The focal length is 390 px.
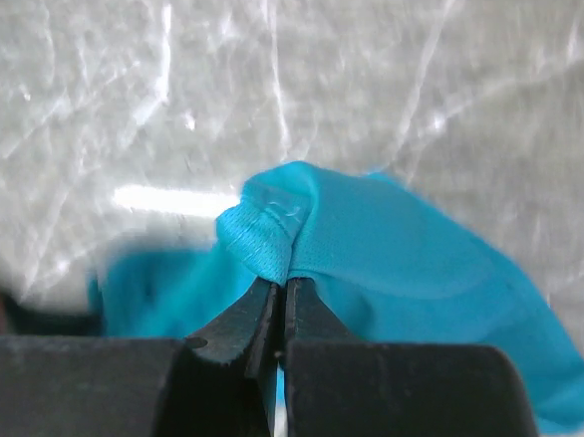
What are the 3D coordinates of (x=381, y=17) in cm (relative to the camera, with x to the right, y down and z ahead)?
(8.5, -19.1, 37.0)

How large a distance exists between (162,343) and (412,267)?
203mm

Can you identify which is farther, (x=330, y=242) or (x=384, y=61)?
(x=384, y=61)

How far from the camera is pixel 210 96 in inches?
15.00

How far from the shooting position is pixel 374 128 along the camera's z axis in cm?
36.2

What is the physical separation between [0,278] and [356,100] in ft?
1.275

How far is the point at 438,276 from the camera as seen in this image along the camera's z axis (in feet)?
0.767

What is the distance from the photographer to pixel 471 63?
0.357 metres

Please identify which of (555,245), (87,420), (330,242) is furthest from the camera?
(555,245)

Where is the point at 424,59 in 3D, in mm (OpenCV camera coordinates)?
(123, -148, 362)

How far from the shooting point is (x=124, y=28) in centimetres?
39.6

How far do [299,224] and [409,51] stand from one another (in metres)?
0.288

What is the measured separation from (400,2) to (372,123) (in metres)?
0.121

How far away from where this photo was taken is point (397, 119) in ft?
1.182

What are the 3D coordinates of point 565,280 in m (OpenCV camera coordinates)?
(0.239, 0.054, 0.334)

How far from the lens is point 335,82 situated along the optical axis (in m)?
0.369

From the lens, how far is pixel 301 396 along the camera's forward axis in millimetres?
31

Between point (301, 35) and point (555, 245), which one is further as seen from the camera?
point (301, 35)

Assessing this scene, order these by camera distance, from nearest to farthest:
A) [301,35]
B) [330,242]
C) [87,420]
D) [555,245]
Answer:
[87,420], [330,242], [555,245], [301,35]

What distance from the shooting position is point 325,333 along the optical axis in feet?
0.264

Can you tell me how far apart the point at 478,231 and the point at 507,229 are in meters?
0.025

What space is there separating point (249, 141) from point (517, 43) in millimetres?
264
